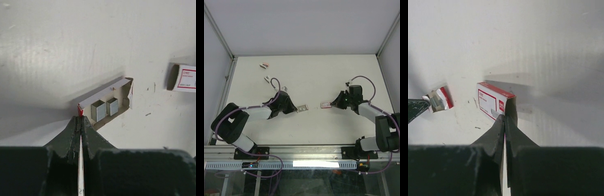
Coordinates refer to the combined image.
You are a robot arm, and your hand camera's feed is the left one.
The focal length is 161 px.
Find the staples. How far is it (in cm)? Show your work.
Pixel: (105, 109)
Endpoints: (98, 100), (99, 120)
Span in the image = sqrt((99 - 98)^2 + (120 - 100)^2) = 20 px
True span ≈ 2.0 cm
Distance from the camera = focal length * true span / span in the image = 161 * 2.0 / 20 = 16.1 cm
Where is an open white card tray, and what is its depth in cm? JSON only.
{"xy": [103, 91], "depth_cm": 16.0}
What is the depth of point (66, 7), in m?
0.121
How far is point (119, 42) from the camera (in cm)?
16.3
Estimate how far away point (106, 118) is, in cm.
17.0
